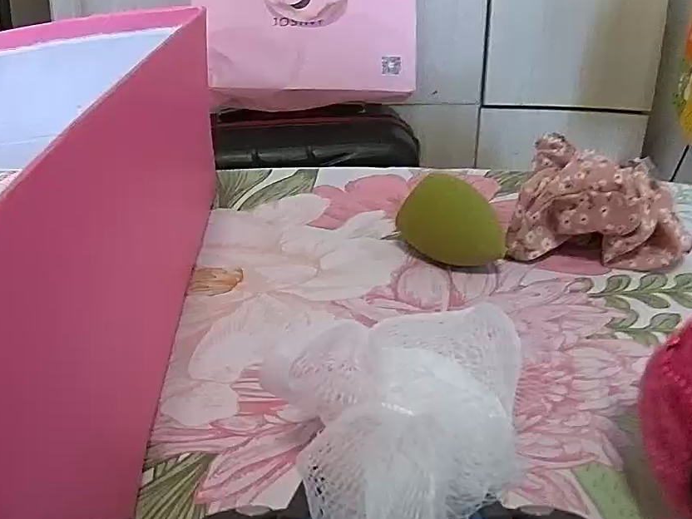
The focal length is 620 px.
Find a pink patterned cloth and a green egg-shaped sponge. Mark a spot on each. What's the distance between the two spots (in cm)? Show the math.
Pink patterned cloth: pixel (573, 195), depth ≈ 28.1 cm
Green egg-shaped sponge: pixel (444, 221), depth ≈ 28.4 cm
Offset in the image plane ≈ 6.3 cm
Depth offset = 28.4 - 28.1 = 0.3 cm
Straight-line distance = √(offset in the image plane² + depth offset²) = √(6.3² + 0.3²) = 6.3 cm
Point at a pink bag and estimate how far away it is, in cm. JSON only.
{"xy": [309, 11], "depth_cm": 76.6}
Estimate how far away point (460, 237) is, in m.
0.285
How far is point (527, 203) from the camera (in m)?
0.292
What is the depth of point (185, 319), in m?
0.254
